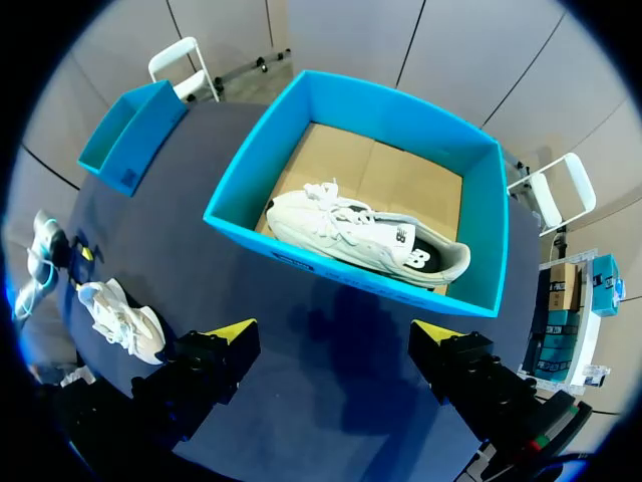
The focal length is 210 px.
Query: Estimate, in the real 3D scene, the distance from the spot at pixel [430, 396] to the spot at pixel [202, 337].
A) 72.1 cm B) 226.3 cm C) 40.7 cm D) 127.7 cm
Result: C
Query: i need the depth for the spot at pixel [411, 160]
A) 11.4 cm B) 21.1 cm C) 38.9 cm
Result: C
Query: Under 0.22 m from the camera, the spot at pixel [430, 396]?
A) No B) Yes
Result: A
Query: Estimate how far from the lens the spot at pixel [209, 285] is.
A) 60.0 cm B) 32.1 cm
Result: B
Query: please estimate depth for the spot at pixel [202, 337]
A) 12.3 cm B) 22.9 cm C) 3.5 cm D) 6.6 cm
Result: D
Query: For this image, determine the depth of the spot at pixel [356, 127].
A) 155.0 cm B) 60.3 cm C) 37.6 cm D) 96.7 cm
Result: C
